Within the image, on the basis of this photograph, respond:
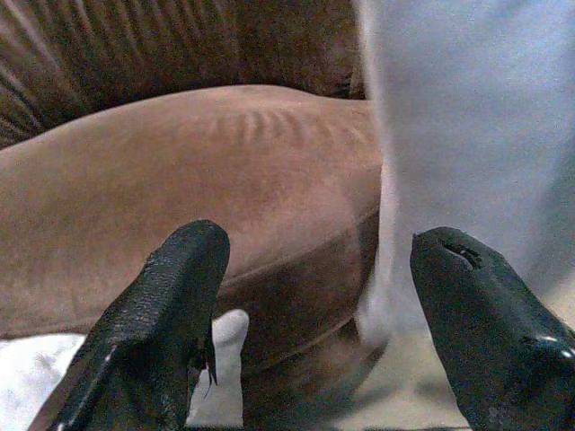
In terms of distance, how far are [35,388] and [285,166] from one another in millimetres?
252

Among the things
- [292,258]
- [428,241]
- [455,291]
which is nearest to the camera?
[455,291]

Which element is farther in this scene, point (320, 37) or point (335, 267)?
point (320, 37)

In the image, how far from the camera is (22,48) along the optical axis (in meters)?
0.595

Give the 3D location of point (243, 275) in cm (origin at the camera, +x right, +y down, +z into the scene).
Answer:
(-3.7, 4.7, 29.0)

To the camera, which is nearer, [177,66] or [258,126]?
[258,126]

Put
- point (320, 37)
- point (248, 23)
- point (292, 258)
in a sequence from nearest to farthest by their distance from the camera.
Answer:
point (292, 258)
point (320, 37)
point (248, 23)

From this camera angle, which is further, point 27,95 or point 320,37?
point 27,95

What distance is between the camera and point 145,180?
0.354 metres

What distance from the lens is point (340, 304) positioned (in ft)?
1.212

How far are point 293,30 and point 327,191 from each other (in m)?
0.319

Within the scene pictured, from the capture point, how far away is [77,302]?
282 mm

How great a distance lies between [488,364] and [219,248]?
0.059m

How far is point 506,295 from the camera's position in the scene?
0.065m

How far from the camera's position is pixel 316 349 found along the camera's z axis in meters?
0.419

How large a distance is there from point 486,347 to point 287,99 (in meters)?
0.482

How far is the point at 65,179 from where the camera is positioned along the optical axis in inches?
14.79

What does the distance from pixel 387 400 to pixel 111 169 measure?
47.8cm

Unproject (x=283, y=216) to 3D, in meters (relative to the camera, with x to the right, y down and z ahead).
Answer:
(-0.006, 0.001, 0.312)

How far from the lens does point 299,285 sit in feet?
1.050

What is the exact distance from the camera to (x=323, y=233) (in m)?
0.313

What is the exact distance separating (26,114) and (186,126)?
0.371 m

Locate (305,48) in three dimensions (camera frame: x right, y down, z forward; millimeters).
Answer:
(23, -241, 525)
